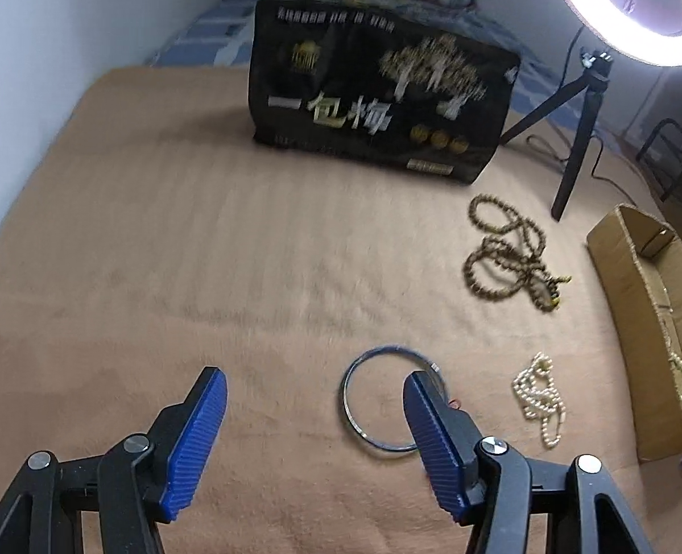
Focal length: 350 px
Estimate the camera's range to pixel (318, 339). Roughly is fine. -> 23 cm
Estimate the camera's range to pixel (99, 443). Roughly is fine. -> 16 cm
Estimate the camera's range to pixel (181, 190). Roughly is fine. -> 28 cm
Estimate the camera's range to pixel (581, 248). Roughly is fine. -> 33 cm
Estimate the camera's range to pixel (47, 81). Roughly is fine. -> 25 cm
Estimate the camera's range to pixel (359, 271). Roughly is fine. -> 26 cm
